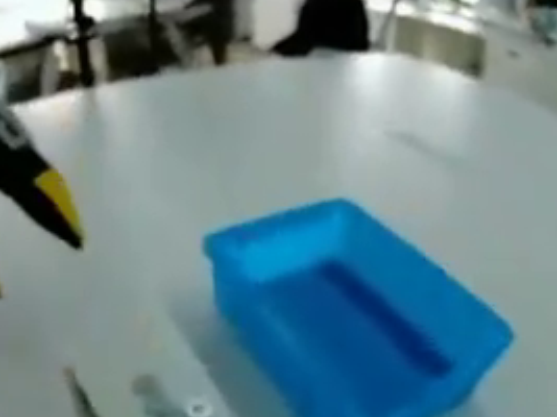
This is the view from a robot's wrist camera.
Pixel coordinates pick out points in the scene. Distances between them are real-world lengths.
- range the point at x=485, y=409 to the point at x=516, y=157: 49 centimeters
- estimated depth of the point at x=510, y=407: 24 centimeters
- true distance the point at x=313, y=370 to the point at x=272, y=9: 422 centimeters
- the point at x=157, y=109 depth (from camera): 65 centimeters
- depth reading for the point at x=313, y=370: 20 centimeters
